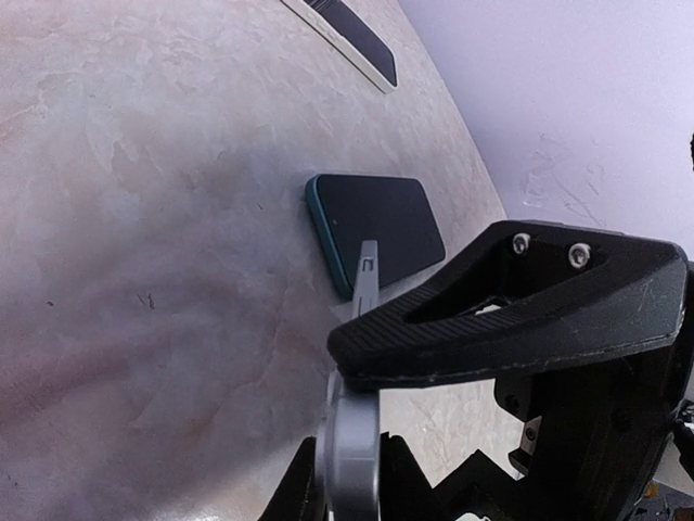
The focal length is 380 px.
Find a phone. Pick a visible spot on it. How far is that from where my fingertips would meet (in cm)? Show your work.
Where the fingertips would meet: pixel (353, 450), depth ≈ 9.4 cm
Phone: pixel (355, 208), depth ≈ 22.3 cm
Forward = object depth − fingertip depth = 22.3 − 9.4 = 12.9 cm
Right of the fingertips ≈ 0.3 cm
Down from the fingertips ≈ -8.1 cm
Distance = √(forward² + right² + down²) = √(12.9² + 0.3² + (-8.1)²) = 15.2 cm
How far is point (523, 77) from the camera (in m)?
0.54
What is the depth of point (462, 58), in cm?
58.0
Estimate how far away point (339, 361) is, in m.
0.07
